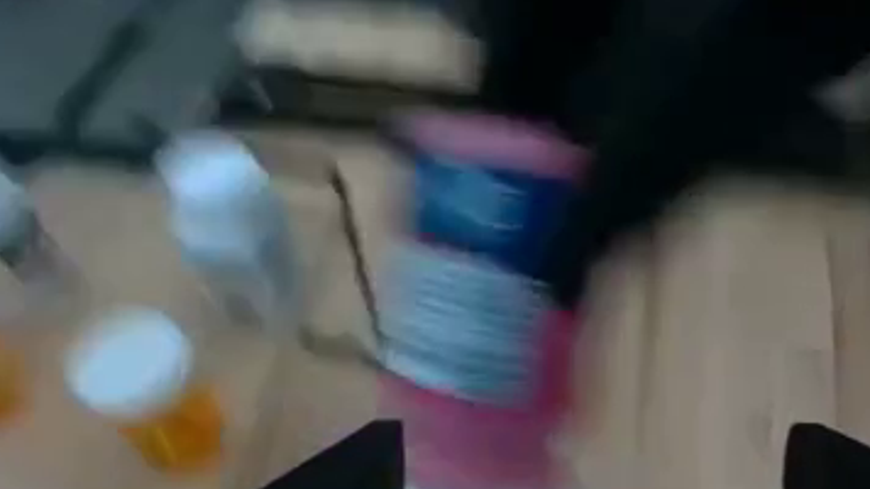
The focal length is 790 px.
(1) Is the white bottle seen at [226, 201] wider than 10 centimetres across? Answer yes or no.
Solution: No.
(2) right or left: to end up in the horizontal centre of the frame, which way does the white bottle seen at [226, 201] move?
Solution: right
